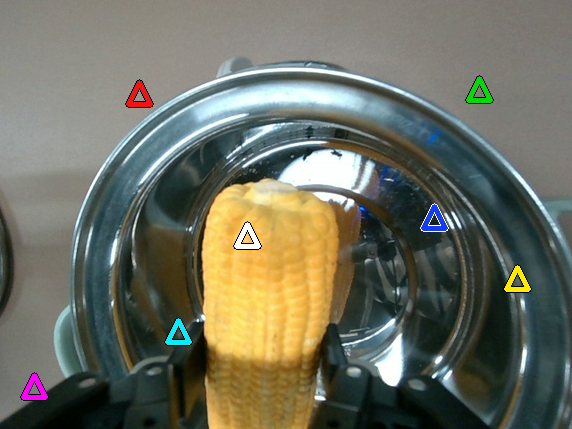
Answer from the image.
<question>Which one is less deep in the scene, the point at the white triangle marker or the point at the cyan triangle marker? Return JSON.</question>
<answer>{"estimate": "point at the white triangle marker"}</answer>
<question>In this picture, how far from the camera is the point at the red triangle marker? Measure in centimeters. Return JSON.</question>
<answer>{"estimate_cm": 31.0}</answer>
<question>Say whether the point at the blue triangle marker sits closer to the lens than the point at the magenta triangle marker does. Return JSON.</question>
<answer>{"estimate": true}</answer>
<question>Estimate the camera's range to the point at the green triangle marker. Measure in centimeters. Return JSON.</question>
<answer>{"estimate_cm": 23.7}</answer>
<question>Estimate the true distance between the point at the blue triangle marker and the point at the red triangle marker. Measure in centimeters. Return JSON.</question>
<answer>{"estimate_cm": 26.9}</answer>
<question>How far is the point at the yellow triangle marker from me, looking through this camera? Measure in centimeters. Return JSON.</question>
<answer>{"estimate_cm": 13.4}</answer>
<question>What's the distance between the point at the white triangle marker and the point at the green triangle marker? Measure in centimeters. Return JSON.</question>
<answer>{"estimate_cm": 21.3}</answer>
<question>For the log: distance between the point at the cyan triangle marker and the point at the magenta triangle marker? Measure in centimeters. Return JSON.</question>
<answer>{"estimate_cm": 30.9}</answer>
